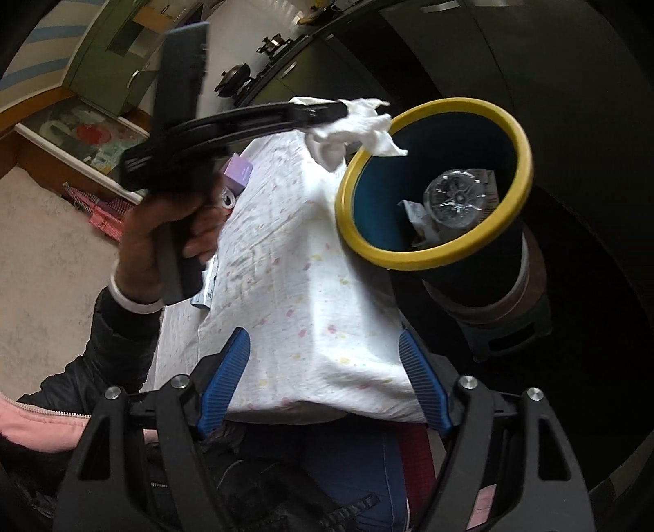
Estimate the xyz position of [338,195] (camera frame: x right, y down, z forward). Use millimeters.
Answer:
(18, -92, 309)

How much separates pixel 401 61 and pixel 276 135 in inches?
28.57

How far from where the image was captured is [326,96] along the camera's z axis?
139.8 cm

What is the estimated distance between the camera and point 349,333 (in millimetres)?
200

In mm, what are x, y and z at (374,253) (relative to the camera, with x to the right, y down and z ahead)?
(46, -14, 229)

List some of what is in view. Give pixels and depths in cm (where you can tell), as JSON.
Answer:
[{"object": "paper towel", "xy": [355, 127], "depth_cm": 17.4}, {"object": "clear plastic bottle", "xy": [454, 196]}, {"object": "bin", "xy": [519, 135], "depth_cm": 15.1}, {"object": "table", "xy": [294, 286], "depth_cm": 22.4}]

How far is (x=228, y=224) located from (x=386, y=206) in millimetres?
290

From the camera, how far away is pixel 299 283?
0.725 feet

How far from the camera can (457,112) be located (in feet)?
0.767

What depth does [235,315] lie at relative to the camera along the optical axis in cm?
28.6

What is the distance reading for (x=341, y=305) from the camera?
210 millimetres

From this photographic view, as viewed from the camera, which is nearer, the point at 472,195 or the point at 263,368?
the point at 263,368

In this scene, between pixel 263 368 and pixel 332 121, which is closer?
pixel 332 121

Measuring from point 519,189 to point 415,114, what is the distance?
0.197m

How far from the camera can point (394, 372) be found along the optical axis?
19.2 centimetres

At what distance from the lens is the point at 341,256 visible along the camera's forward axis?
0.252 metres

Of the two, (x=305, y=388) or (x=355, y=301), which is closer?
(x=305, y=388)

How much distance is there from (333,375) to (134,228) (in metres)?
0.181
